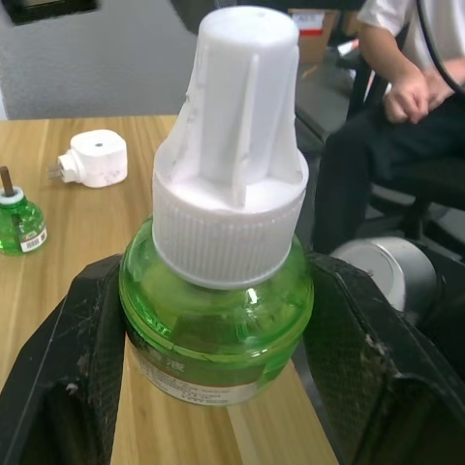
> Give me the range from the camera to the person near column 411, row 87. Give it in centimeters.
84 cm
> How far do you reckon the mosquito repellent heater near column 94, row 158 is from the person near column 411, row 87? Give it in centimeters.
79 cm
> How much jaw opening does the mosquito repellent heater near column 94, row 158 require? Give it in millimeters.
71 mm
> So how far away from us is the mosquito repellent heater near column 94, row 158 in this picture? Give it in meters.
0.39 m
